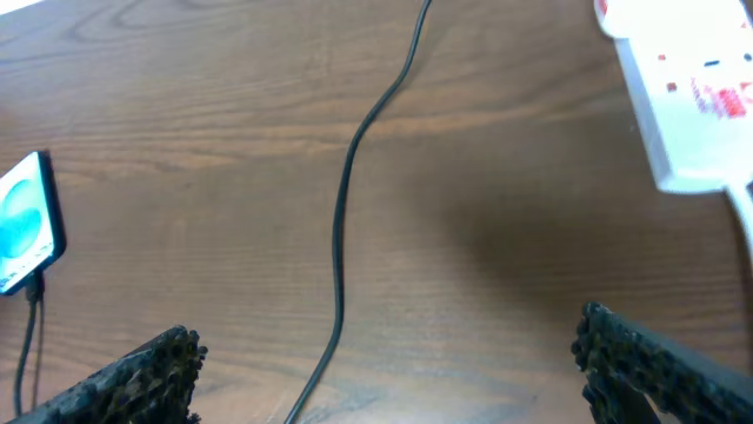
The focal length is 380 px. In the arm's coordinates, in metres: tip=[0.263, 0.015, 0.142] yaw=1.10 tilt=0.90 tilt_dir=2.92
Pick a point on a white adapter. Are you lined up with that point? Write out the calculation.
White adapter: at (684, 40)
Going straight down, the gripper lands at: (447, 372)
Error right in the image ~ 0.158 m
Error up in the image ~ 0.183 m
Image right, in the arm's axes = (cos(yaw), sin(yaw)) = (cos(1.10), sin(1.10)) = (0.454, 0.891)
Image up, in the arm's axes = (-sin(yaw), cos(yaw)) = (-0.891, 0.454)
Move = error right * image right + error up * image up = 0.158 * (0.454, 0.891) + 0.183 * (-0.891, 0.454) = (-0.091, 0.224) m
Target = tip + move = (0.263, 0.015) + (-0.091, 0.224) = (0.172, 0.239) m
Distance to move = sqrt((-0.091)**2 + 0.224**2) = 0.242 m
Lined up (within 0.02 m)? 0.242 >= 0.02, so no
